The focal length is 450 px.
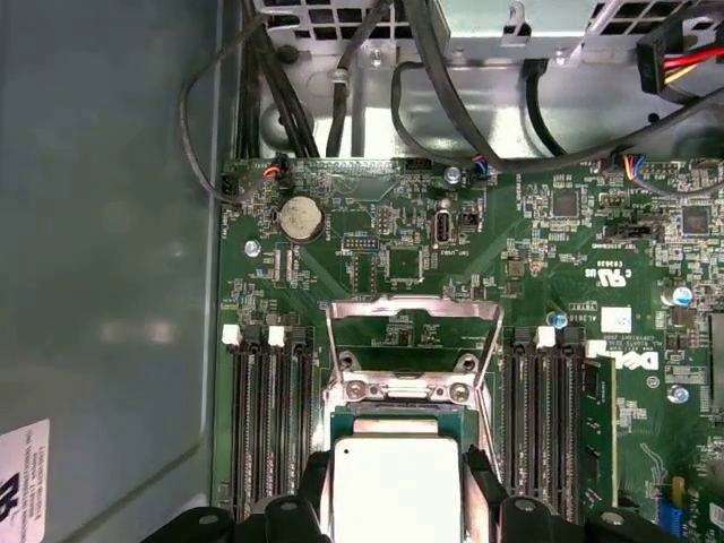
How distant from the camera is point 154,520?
0.164 metres

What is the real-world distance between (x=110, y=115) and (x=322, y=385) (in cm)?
13.6

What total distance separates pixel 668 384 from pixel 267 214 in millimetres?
199

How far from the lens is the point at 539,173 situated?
209mm

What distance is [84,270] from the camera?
0.405 ft

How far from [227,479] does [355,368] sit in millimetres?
79

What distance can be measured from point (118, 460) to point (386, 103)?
0.639 feet

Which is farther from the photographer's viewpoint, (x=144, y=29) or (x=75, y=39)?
(x=144, y=29)

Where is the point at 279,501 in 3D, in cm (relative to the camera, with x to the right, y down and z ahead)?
(-2.0, 5.5, 10.9)

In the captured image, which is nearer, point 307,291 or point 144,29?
point 144,29

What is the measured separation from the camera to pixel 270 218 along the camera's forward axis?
0.214 meters

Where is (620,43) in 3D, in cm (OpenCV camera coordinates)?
(12.8, -11.6, 21.9)

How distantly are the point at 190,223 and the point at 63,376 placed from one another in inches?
3.53

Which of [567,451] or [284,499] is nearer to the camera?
[284,499]

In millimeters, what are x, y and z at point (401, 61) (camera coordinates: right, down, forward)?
(21, -112, 230)

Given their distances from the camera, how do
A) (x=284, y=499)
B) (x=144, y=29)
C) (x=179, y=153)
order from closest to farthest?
(x=284, y=499), (x=144, y=29), (x=179, y=153)

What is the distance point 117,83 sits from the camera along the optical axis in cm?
13.6

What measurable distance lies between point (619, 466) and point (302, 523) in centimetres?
16.7

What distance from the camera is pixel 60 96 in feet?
0.367

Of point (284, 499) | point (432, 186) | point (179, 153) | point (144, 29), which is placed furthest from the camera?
point (432, 186)

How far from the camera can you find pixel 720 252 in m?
0.201

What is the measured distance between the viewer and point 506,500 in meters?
0.108

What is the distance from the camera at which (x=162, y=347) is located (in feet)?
0.554
